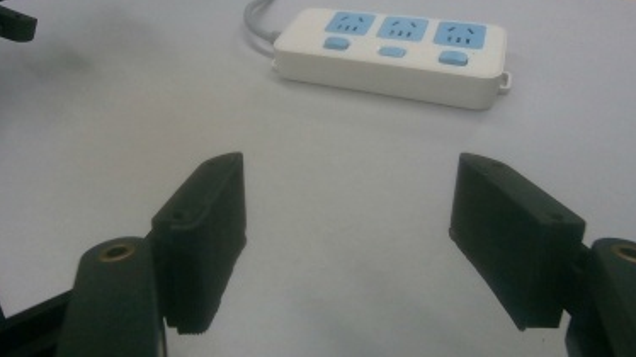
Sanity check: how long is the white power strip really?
~16.2 cm
